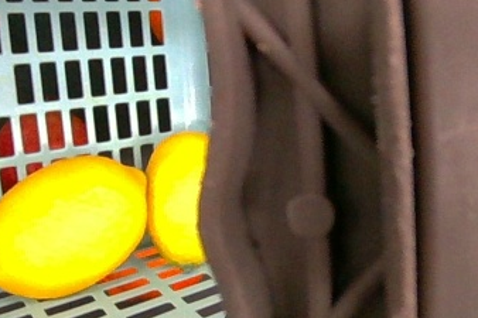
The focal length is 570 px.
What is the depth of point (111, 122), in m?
0.321
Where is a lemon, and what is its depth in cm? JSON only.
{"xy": [58, 232], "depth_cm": 26.2}
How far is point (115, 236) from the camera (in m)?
0.274
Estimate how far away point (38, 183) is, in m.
0.268
